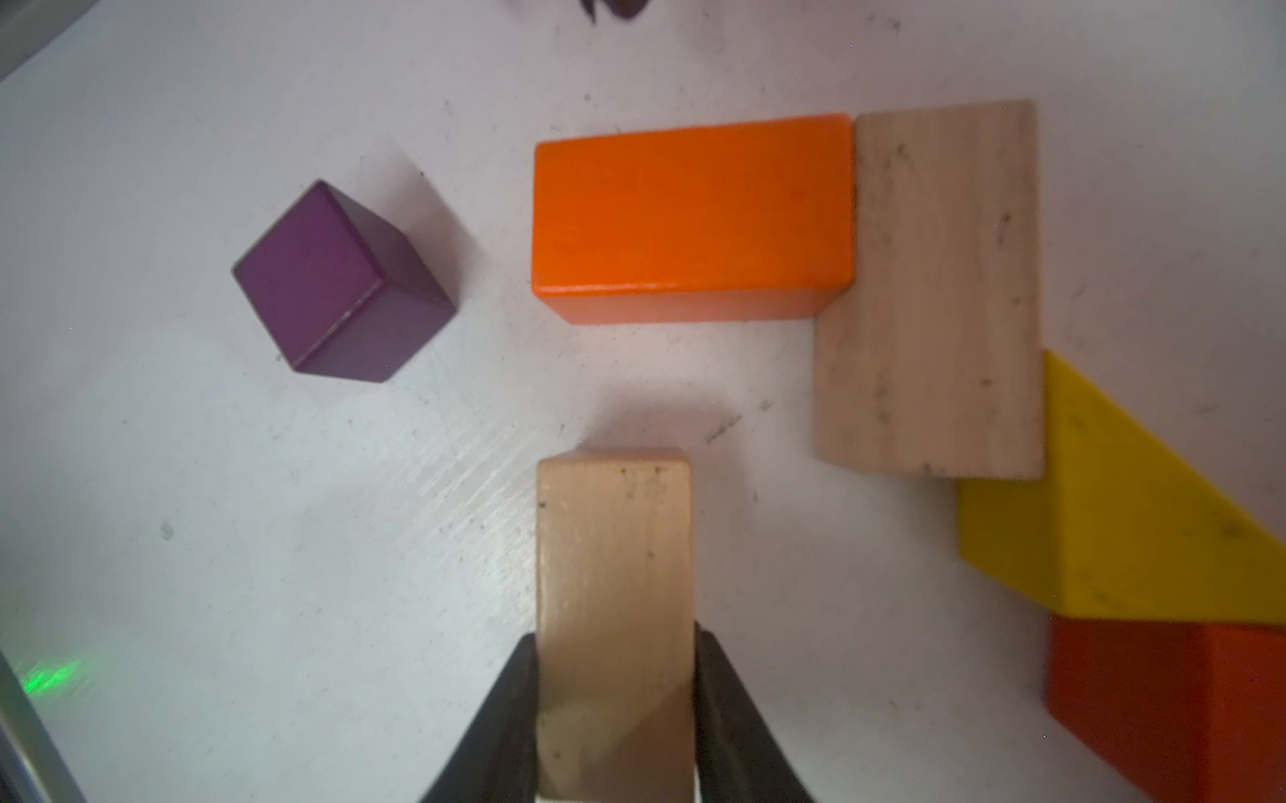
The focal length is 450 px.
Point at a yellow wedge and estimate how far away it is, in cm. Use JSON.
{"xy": [1113, 513], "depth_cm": 7.3}
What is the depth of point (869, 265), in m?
0.080
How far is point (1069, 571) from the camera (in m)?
0.073
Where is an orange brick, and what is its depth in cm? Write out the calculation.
Pixel: (688, 215)
Edge pixels: (533, 229), (853, 215)
Size in the image = √((853 - 533)² + (229 - 215)²) = 320 px
True size ≈ 6.0 cm
Depth = focal length × true size / size in the image = 450 × 6.0 / 320 = 8.4 cm
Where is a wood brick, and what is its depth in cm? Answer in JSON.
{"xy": [932, 292], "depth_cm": 7.8}
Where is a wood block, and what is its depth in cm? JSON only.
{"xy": [611, 530], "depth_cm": 7.9}
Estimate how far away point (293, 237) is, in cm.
9.9
